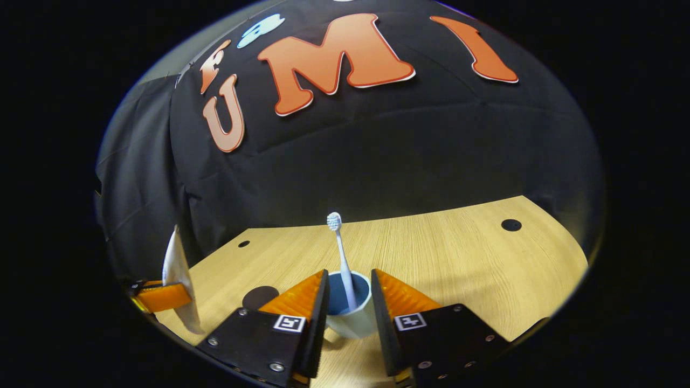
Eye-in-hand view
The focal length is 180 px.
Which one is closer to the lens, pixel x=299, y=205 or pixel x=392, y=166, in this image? pixel x=392, y=166
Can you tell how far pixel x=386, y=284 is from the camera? about 4.5 in
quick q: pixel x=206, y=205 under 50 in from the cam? yep
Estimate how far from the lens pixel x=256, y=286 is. about 12.2 in
